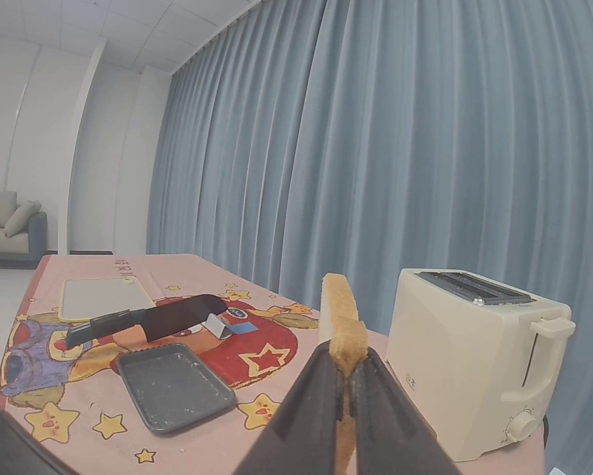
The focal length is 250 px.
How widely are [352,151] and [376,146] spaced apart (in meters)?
0.167

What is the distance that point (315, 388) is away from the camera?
71 mm

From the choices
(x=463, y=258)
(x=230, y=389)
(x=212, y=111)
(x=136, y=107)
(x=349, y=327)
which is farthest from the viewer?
(x=136, y=107)

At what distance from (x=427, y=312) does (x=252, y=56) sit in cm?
218.2

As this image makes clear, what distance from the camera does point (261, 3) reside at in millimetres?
1781

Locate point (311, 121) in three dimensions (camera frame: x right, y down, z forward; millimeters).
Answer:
(61, -601, 1229)

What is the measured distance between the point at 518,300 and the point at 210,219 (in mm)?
2060

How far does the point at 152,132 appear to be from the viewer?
335.4 cm

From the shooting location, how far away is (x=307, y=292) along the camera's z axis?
1258 millimetres

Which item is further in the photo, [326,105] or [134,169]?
[134,169]

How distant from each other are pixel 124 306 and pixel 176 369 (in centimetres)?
24.7

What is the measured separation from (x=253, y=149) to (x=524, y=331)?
1.657 m

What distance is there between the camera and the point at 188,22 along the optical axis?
7.036 ft

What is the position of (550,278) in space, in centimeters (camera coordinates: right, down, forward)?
(78.4, 15.4, 54.1)

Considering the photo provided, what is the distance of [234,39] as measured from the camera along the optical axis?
204.1 cm

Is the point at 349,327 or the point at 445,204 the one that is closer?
the point at 349,327

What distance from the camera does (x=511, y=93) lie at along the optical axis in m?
0.571

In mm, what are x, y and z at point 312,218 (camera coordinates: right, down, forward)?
(81, -93, 1269)

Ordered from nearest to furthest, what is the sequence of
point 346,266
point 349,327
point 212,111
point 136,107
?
1. point 349,327
2. point 346,266
3. point 212,111
4. point 136,107

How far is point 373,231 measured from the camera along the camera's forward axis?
39.51 inches

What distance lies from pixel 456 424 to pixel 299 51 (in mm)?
1804

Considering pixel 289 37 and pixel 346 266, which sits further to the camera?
pixel 289 37

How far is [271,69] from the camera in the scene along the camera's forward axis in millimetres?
1541
